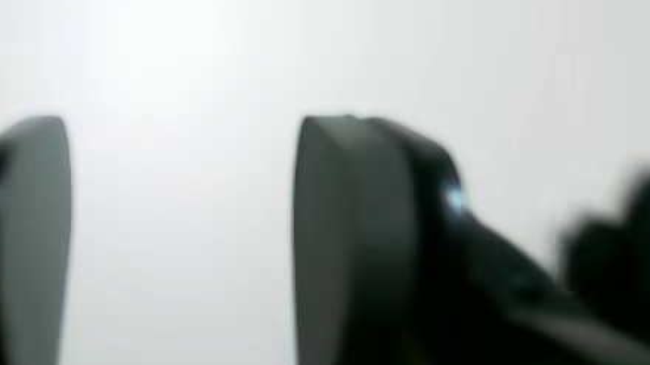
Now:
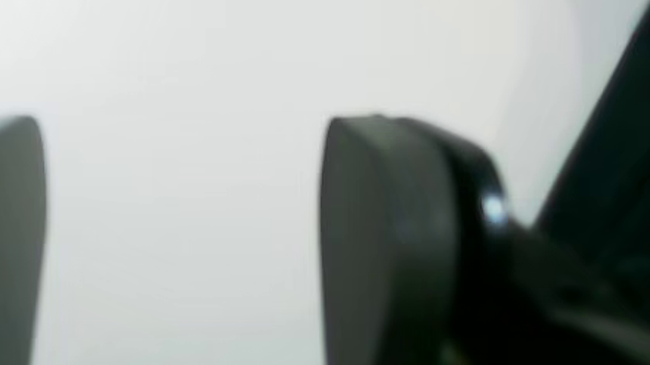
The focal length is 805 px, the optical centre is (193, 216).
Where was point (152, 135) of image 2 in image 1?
hidden
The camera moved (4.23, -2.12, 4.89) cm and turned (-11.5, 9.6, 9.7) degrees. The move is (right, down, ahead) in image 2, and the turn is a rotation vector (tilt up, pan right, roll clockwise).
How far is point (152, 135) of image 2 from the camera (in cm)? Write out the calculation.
In image 1: hidden, so can't triangulate
Depth: about 19.3 cm
